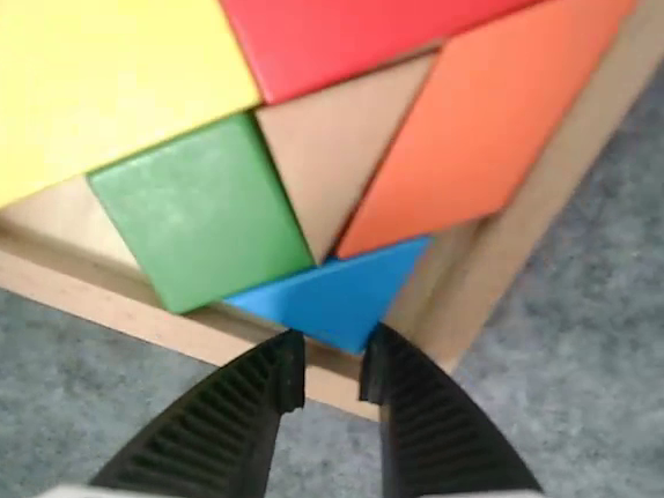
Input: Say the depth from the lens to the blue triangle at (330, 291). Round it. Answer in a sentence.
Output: From where the picture was taken, the blue triangle at (330, 291) is about 12 centimetres away.
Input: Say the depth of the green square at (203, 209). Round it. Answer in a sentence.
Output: From where the picture was taken, the green square at (203, 209) is about 11 centimetres away.
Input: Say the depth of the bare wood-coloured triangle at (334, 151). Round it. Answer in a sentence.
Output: From where the picture was taken, the bare wood-coloured triangle at (334, 151) is about 11 centimetres away.
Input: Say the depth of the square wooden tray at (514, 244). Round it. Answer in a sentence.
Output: From where the picture was taken, the square wooden tray at (514, 244) is about 11 centimetres away.
